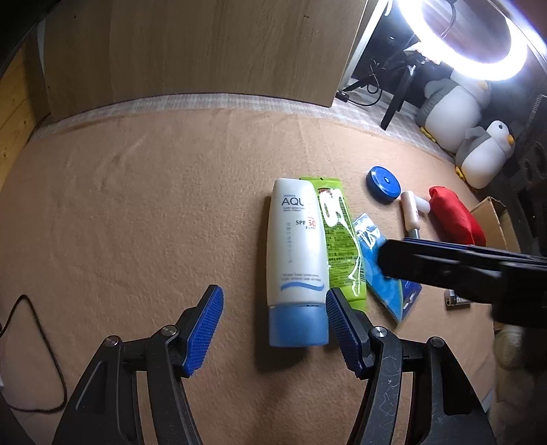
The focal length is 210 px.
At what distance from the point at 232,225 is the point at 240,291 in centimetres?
5.7

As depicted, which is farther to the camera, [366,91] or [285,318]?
[366,91]

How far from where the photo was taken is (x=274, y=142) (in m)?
0.237

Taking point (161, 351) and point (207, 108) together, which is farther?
point (207, 108)

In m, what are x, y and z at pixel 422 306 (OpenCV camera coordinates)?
(0.166, 0.082, 0.185)

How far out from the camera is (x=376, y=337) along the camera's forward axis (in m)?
0.068

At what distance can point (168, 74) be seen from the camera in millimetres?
223

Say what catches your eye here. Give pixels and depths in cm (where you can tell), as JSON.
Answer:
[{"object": "cable", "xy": [47, 342]}, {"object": "cardboard box", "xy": [496, 223]}, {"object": "white sunscreen tube", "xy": [296, 260], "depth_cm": 14.9}, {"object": "green tube", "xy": [338, 240], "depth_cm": 18.1}, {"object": "blue packet", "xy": [390, 284], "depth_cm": 17.9}]

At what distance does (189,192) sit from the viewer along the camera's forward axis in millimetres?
185

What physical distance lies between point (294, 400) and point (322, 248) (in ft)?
0.411

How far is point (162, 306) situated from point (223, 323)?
49 millimetres

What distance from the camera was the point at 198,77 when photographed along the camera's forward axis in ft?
0.791

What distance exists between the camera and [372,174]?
9.16 inches

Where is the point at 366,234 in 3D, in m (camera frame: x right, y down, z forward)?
(0.094, 0.002, 0.202)

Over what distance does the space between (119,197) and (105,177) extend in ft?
0.138

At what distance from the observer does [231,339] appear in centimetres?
14.0

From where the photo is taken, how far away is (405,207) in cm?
22.6
